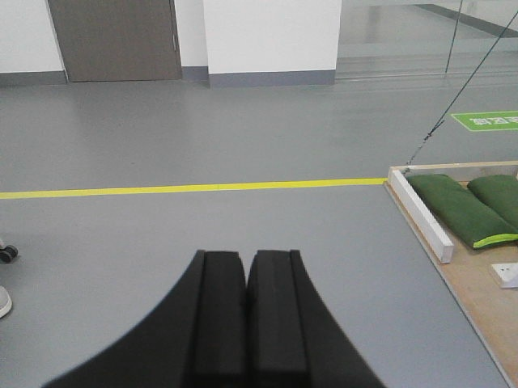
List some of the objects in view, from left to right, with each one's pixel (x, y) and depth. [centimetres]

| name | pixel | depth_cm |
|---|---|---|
| gray door | [98, 40] | 313.1 |
| dark green cushion | [475, 223] | 139.5 |
| dark green cushion | [499, 192] | 155.5 |

